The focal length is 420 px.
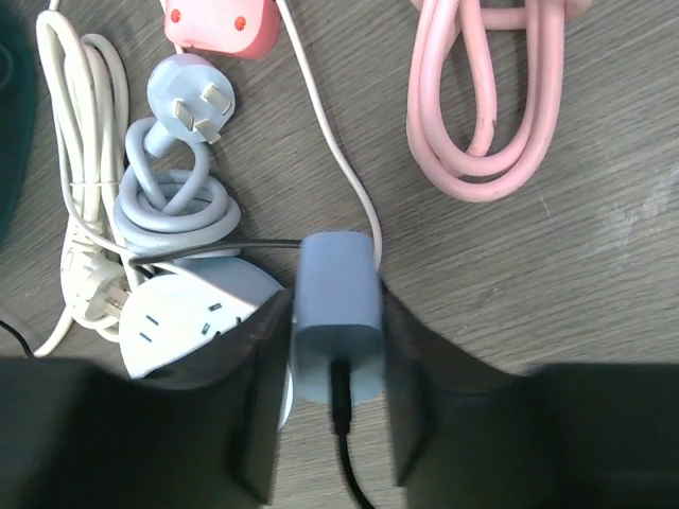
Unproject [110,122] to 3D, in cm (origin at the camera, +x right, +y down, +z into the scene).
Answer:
(-11.8, -6.8, 21.2)

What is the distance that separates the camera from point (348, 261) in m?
0.134

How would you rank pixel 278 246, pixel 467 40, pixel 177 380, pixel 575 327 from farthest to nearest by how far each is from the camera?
pixel 278 246
pixel 575 327
pixel 467 40
pixel 177 380

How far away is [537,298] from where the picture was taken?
0.575ft

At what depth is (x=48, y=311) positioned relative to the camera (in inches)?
11.48

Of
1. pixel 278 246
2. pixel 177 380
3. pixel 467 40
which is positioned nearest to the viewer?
pixel 177 380

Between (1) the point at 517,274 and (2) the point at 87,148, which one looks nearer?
(1) the point at 517,274

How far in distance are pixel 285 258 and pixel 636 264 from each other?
153mm

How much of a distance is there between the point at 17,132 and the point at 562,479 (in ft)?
1.053

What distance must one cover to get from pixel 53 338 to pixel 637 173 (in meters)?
0.346

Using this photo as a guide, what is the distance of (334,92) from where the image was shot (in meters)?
0.189

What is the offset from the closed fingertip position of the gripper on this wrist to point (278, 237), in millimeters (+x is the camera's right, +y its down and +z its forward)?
(-29, -27, 65)

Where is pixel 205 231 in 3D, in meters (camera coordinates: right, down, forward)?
(-0.059, -0.010, 0.181)

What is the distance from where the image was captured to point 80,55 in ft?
0.629

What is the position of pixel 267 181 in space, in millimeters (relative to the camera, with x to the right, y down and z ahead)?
(-37, -36, 210)

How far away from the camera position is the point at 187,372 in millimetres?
75

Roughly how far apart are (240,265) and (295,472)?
0.130 m

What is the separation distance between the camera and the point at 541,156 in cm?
14.8

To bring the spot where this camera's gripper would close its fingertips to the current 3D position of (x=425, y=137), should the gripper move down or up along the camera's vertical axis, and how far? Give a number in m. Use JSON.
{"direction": "up", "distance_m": 0.060}

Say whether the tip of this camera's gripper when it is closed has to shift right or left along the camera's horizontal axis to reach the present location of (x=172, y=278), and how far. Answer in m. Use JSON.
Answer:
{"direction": "left", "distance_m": 0.076}

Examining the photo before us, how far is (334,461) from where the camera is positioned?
0.228 metres

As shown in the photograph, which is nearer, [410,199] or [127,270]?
[410,199]

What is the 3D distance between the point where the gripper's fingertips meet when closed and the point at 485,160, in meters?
0.077

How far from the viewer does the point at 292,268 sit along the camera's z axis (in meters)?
0.214

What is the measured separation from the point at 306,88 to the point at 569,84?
0.362 feet

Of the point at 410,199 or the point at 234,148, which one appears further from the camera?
the point at 234,148

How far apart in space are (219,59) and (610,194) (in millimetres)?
186
